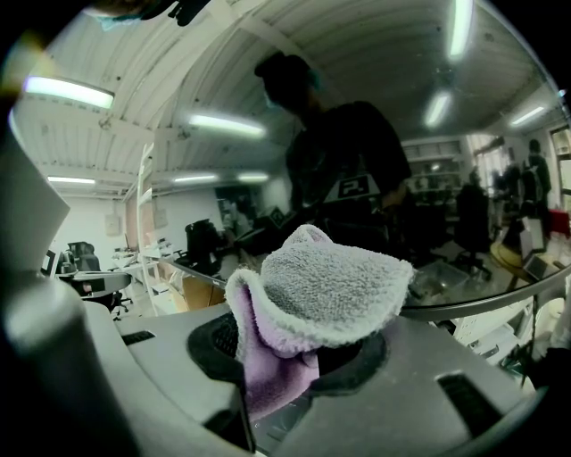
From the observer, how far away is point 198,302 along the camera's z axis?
67.4cm

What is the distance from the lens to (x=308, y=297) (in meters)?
0.057

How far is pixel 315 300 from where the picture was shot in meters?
0.056

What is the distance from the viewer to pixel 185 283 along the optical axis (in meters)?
0.622

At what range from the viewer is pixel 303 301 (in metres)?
0.058

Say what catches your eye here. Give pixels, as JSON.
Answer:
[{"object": "cloth", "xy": [326, 295]}]
